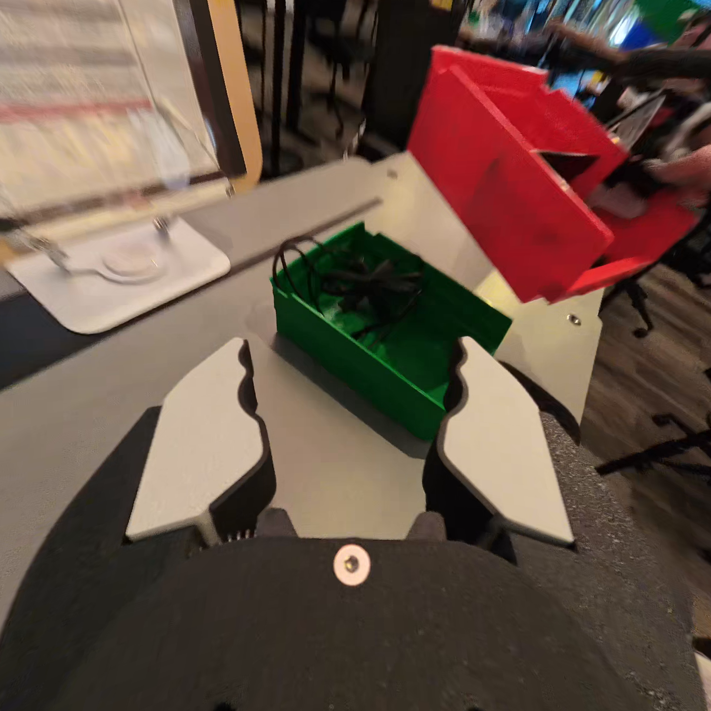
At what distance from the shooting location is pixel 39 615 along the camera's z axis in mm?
46

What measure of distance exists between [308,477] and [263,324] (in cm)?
22.3

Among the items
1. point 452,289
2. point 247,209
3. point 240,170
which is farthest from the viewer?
point 247,209

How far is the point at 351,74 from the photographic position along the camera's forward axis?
139.07 inches

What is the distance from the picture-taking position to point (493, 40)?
10.685ft

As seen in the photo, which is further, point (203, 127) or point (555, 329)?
point (555, 329)

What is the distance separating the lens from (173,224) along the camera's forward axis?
44.5 centimetres

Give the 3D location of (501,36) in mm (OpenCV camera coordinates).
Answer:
(1735, -3775, 3534)

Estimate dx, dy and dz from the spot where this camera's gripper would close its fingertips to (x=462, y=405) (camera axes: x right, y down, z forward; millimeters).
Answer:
(33, 23, -56)

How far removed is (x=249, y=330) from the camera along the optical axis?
0.422 meters

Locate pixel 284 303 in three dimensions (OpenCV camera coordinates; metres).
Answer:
(-0.087, -0.064, 0.366)

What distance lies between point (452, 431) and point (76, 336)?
448 mm

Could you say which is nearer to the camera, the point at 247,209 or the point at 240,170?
the point at 240,170

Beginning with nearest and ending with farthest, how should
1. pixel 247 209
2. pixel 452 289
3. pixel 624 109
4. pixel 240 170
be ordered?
pixel 240 170 < pixel 452 289 < pixel 247 209 < pixel 624 109

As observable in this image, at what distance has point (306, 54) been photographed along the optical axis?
3541 mm

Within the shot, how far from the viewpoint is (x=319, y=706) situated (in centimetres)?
3.6

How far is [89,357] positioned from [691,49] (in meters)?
0.716

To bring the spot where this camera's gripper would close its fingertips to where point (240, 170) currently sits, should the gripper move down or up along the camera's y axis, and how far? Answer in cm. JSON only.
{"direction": "up", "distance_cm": 22.6}

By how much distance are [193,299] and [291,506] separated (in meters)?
0.309

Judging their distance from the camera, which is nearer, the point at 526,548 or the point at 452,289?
the point at 526,548

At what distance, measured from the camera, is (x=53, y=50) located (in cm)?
22.7

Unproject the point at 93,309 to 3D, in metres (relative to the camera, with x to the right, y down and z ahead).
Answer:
(-0.326, -0.057, 0.372)

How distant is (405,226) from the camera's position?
69.6 centimetres

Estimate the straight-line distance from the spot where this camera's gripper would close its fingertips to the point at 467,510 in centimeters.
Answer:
9.3

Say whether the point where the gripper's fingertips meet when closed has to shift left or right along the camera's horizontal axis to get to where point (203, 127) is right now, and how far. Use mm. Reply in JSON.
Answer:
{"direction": "left", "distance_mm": 166}

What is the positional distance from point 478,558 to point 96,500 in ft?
0.247

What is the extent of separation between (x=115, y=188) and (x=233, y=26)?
217 mm
